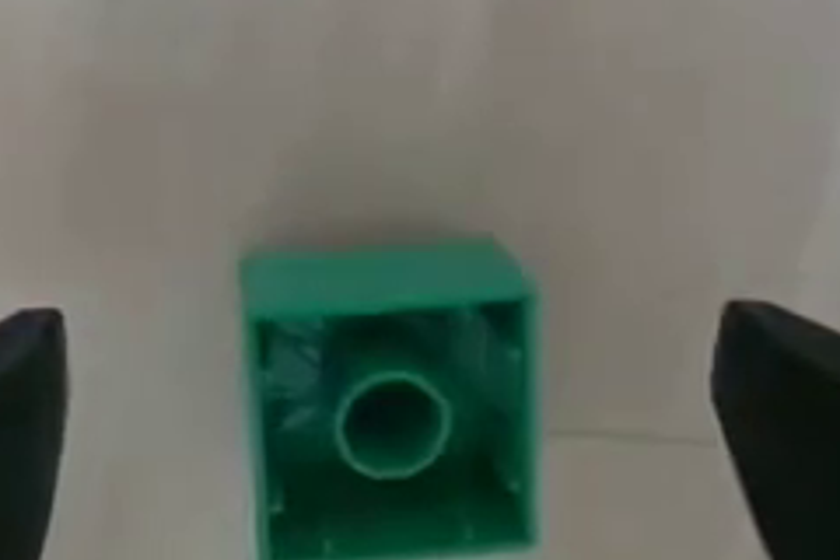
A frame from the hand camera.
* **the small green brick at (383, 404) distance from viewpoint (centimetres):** 12.6
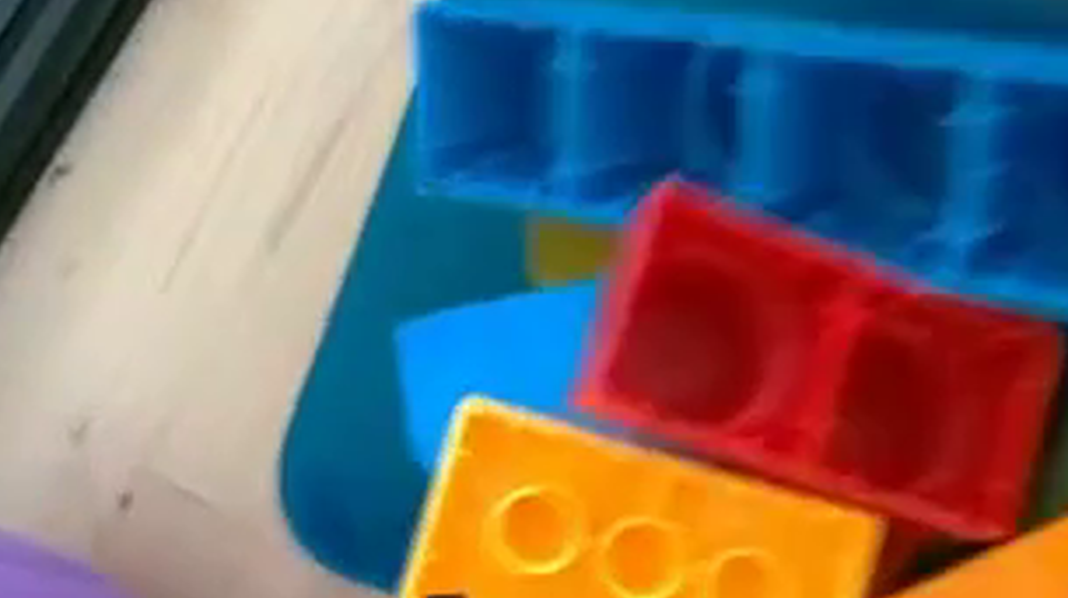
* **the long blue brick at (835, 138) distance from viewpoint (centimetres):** 17.3
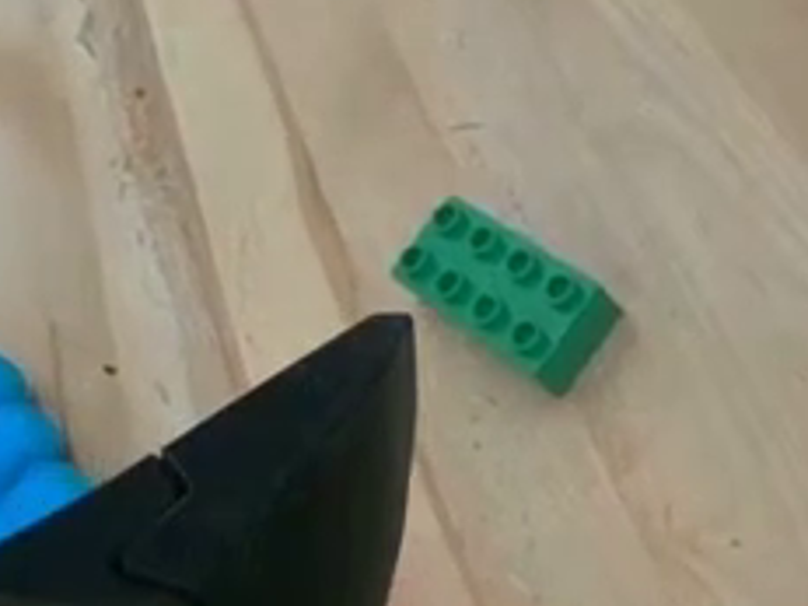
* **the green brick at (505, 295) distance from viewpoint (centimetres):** 32.4
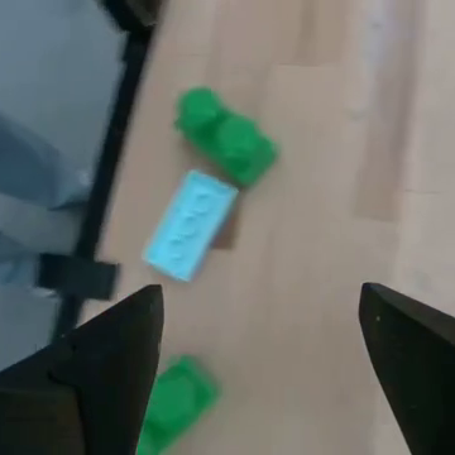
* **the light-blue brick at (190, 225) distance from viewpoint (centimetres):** 25.1
